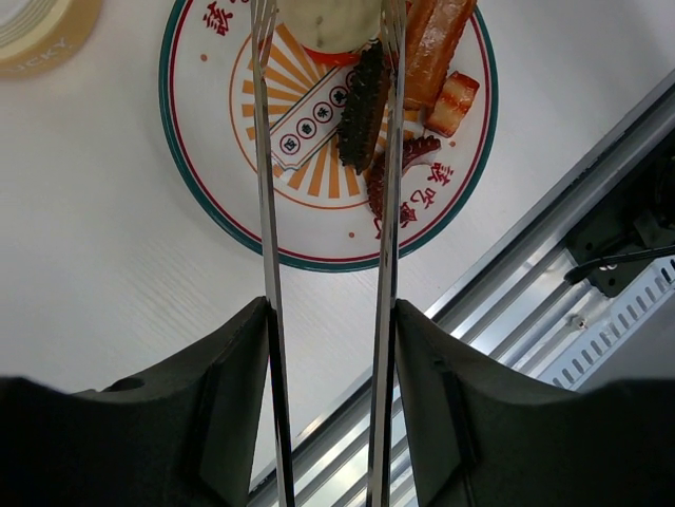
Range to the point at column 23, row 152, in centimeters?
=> around 22.3 cm
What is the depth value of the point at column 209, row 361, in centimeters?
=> around 8.8 cm
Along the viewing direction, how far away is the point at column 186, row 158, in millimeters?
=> around 226 mm
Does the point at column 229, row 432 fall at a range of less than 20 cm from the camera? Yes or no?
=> yes
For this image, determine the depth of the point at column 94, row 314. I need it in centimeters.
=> around 24.8 cm
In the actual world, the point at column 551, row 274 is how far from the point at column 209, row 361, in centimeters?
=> around 30.4 cm
